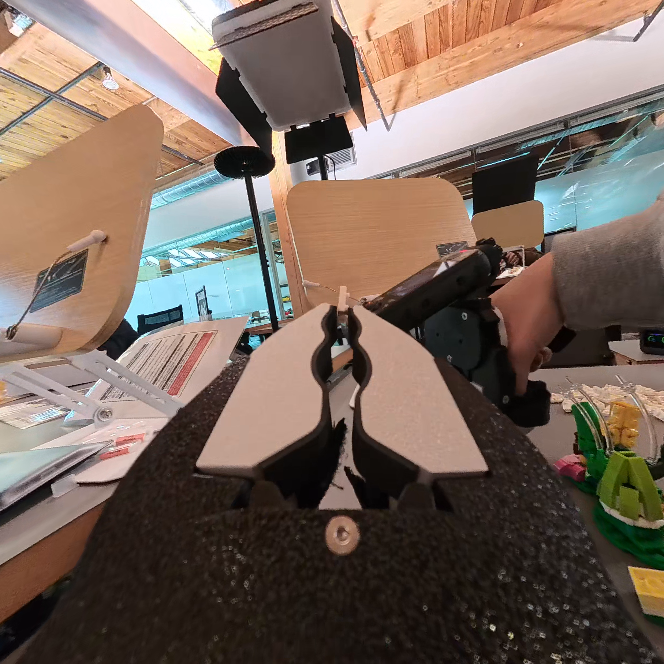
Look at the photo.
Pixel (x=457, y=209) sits 0.55 metres from the camera.
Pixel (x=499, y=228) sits 1.56 metres from the camera.
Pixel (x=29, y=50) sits 2.62 metres from the camera.
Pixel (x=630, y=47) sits 2.78 metres from the camera.
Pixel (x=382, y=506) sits 0.23 metres from the camera.
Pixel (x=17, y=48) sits 2.34 metres from the camera.
